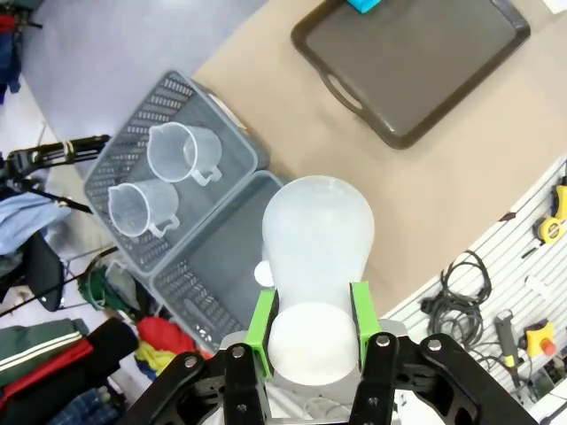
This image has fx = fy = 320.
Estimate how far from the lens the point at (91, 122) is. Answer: It's roughly 165.0 cm from the lens.
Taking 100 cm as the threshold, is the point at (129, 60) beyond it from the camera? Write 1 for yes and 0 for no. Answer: 1
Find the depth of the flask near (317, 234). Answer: The camera is 17.6 cm from the flask near (317, 234).
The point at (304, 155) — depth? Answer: The point at (304, 155) sits about 56.7 cm away.
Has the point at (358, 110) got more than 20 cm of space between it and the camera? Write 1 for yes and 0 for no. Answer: 1
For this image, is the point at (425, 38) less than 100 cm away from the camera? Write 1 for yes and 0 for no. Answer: 1
